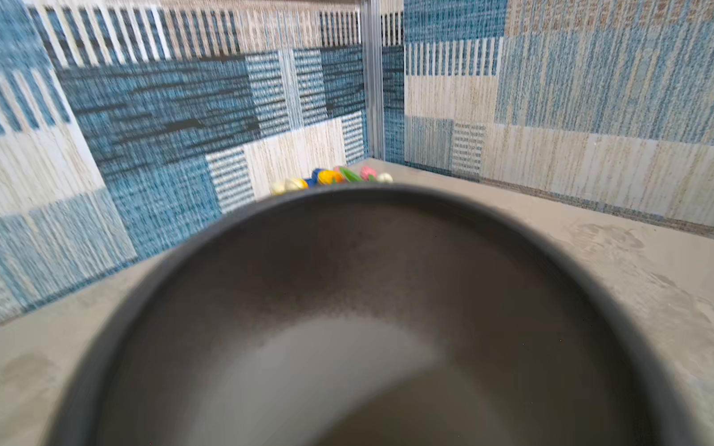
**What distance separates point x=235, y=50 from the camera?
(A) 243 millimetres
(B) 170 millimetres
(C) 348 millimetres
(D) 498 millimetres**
D

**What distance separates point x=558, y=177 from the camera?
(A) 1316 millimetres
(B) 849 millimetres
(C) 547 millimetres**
C

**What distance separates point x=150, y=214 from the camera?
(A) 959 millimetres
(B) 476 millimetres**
B

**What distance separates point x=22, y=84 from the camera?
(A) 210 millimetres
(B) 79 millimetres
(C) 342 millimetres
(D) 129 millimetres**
C

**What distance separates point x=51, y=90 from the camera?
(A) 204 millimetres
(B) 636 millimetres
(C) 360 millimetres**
C

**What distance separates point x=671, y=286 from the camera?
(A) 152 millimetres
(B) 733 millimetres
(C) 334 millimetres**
C

